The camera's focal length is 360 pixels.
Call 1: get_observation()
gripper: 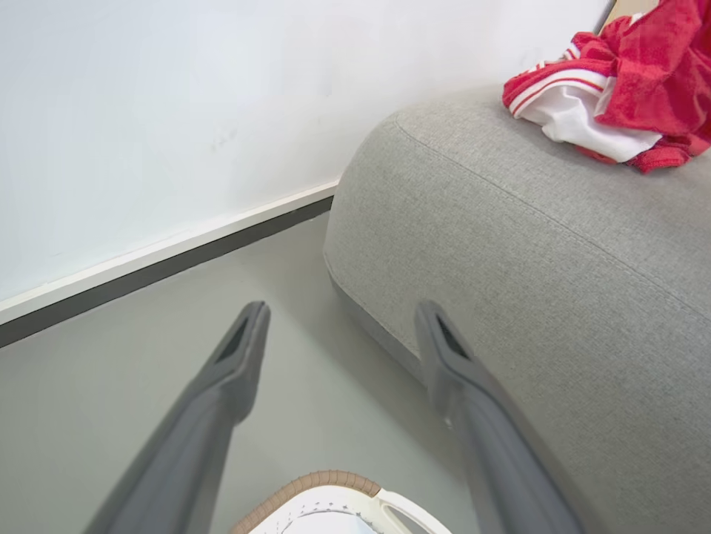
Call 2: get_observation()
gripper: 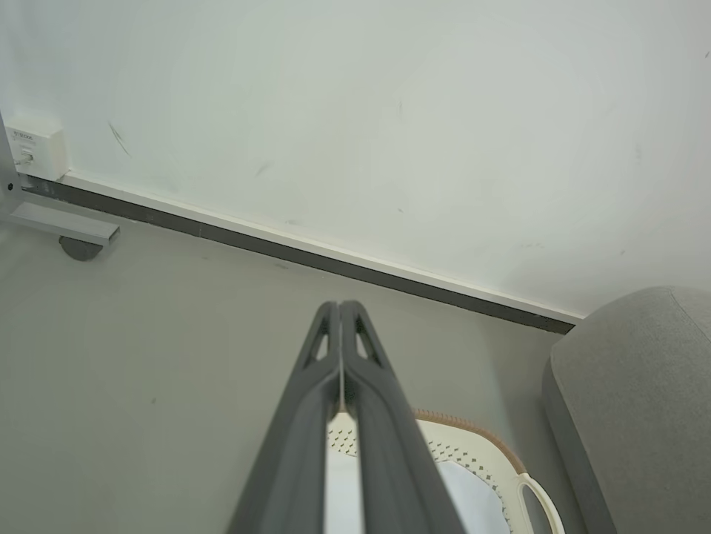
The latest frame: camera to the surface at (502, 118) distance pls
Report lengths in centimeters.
62.1
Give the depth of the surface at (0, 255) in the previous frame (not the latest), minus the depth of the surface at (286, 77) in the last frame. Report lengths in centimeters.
-20.4
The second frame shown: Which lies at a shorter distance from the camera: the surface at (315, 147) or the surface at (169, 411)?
surface at (169, 411)
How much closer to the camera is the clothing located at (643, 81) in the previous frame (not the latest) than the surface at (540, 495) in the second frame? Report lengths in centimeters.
8.6
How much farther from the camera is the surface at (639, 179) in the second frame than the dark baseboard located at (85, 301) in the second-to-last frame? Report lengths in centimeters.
19.0
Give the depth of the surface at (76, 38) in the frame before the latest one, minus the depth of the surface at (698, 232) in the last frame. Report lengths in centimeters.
-42.2
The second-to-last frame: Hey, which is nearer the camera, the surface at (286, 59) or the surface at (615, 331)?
surface at (615, 331)
